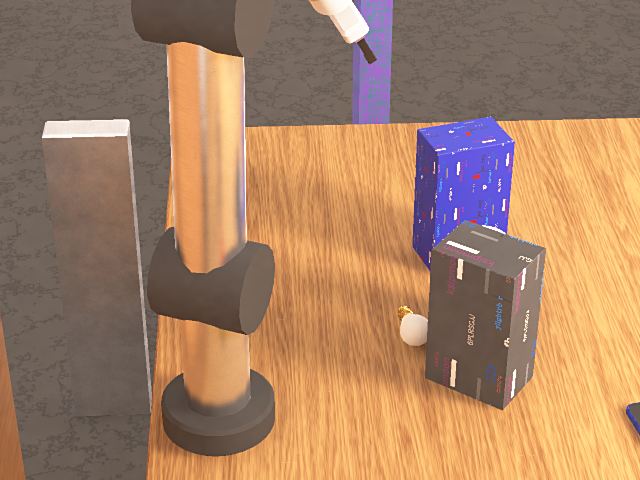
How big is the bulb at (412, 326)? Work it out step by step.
Actual size ≈ 3.6 cm
Edges: (412, 313), (412, 345)
Size in the image = 345 - 313 = 32 px
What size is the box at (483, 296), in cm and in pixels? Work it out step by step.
Actual size ≈ 18.7 cm
Edges: (473, 397), (490, 229)
Size in the image = √((490 - 473)² + (397 - 229)²) = 169 px
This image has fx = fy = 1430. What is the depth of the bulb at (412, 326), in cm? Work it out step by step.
Distance from the camera = focal length · actual size / size in the image = 1430 · 3.6 / 32 = 160.9 cm
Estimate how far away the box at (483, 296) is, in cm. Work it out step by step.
Distance from the camera = focal length · actual size / size in the image = 1430 · 18.7 / 169 = 158.2 cm
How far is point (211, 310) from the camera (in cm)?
138.9
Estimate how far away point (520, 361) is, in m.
1.54
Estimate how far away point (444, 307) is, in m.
1.52
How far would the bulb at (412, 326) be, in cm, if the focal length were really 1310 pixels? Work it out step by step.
Distance from the camera = focal length · actual size / size in the image = 1310 · 3.6 / 32 = 147.4 cm
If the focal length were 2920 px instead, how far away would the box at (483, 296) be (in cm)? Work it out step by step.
Distance from the camera = focal length · actual size / size in the image = 2920 · 18.7 / 169 = 323.1 cm
